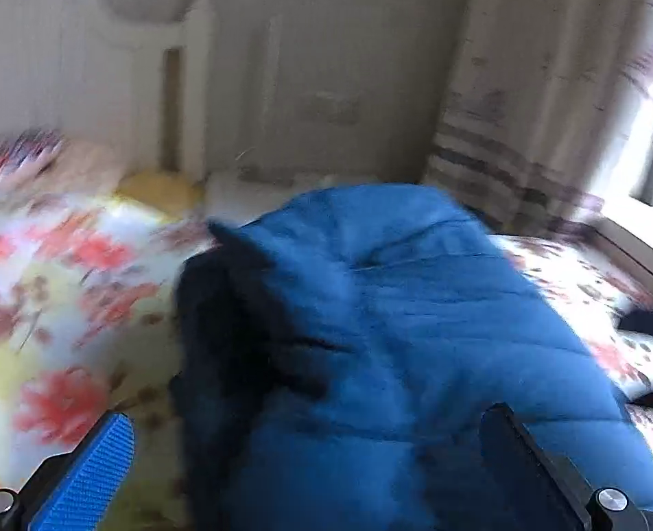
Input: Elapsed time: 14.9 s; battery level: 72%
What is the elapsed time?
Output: 14.9 s
Input: which is nearer, the blue padded jacket @ (409, 425) or the patterned curtain @ (566, 48)
Output: The blue padded jacket
Input: Which one is deeper in the image, pixel (138, 502) or pixel (429, 121)?
Output: Pixel (429, 121)
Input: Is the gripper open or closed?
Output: open
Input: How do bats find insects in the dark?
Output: Many bats make high-pitched calls and listen for the echoes.
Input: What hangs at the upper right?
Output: a curtain
Input: Between pixel (421, 60) and the white headboard @ (18, 55), which is nearer the lens?
Output: The white headboard @ (18, 55)
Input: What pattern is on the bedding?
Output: It has a floral print with red and pink flowers.
